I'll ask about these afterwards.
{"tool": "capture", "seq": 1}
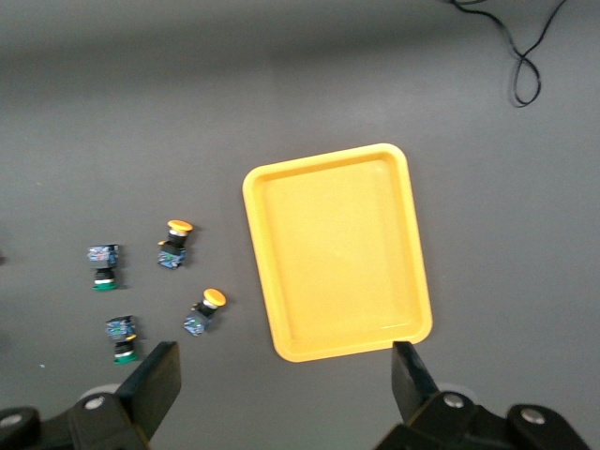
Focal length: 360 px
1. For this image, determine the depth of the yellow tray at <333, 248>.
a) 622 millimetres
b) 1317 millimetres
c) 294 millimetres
a
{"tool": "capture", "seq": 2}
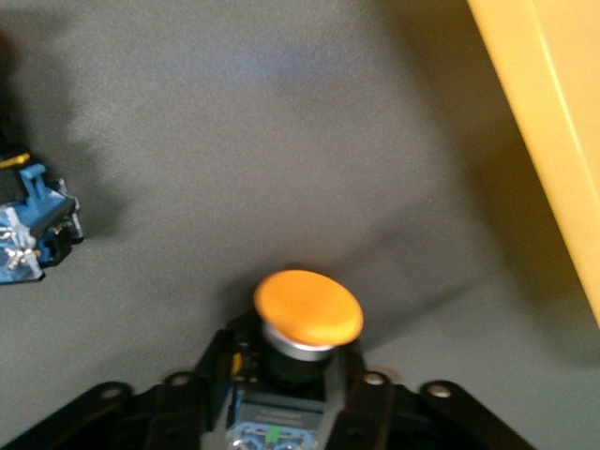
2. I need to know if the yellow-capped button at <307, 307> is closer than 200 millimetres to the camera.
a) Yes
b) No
a
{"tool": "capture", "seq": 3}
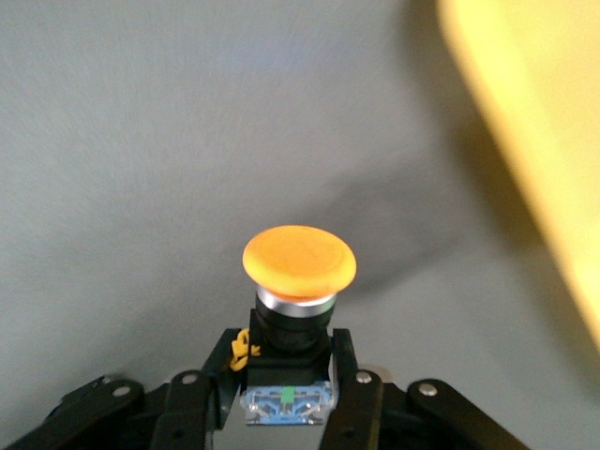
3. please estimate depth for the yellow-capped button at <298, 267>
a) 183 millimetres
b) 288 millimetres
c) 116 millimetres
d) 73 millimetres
c
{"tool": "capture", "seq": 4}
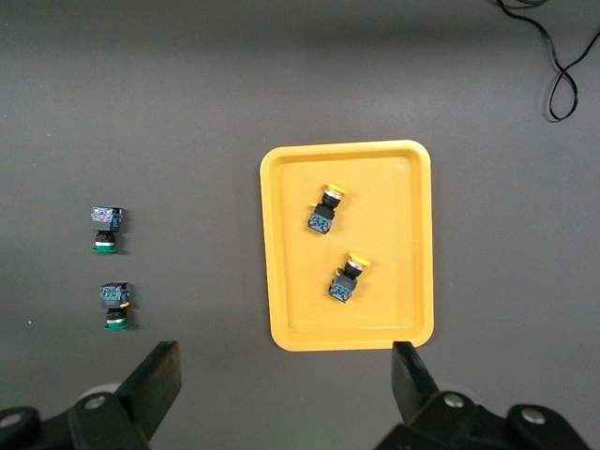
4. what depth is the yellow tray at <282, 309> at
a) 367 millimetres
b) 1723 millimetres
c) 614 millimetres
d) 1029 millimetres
c
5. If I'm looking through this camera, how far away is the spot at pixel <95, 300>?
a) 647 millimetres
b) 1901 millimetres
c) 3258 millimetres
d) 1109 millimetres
a
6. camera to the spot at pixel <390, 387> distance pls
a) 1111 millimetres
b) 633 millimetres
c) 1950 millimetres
b
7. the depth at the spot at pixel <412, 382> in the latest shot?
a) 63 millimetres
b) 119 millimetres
b
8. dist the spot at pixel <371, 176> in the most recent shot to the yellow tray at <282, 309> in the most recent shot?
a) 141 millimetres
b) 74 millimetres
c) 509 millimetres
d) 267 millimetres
d
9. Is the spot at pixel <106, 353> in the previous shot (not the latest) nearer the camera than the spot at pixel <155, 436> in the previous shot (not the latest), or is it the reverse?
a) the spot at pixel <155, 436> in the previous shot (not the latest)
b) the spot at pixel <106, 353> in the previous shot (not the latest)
a
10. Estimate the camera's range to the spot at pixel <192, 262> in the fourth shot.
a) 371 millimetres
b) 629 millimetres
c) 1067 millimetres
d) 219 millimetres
b
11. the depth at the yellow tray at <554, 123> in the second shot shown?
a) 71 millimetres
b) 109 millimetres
b
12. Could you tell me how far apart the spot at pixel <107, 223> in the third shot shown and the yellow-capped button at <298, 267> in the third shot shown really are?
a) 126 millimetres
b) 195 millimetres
a
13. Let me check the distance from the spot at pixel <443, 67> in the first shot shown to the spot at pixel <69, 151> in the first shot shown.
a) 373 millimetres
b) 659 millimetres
b
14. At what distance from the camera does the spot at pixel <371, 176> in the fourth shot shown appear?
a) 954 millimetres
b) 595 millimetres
b
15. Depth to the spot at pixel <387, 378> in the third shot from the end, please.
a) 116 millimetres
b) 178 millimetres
a
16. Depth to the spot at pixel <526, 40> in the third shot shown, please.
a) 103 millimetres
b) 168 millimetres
b
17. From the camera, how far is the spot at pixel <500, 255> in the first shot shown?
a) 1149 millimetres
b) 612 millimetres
b
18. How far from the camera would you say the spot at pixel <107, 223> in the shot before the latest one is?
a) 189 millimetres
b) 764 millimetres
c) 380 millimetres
a
